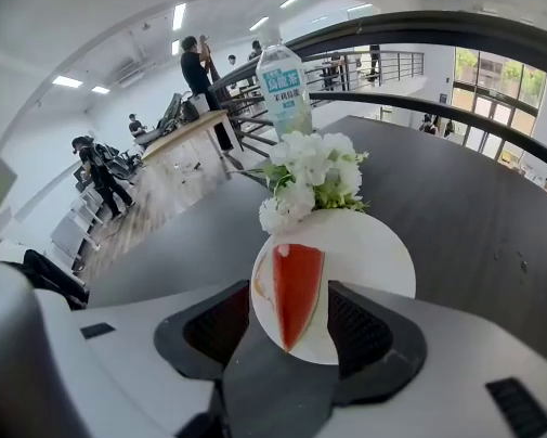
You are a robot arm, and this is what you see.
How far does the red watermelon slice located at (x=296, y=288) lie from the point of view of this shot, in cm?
10.8 cm
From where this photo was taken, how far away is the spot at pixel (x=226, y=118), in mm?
1261 mm
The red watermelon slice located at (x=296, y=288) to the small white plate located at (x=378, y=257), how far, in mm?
85 mm
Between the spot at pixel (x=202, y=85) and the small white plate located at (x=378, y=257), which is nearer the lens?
the small white plate located at (x=378, y=257)
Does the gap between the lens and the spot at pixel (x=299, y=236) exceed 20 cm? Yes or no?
no
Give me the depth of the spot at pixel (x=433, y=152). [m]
0.197 m
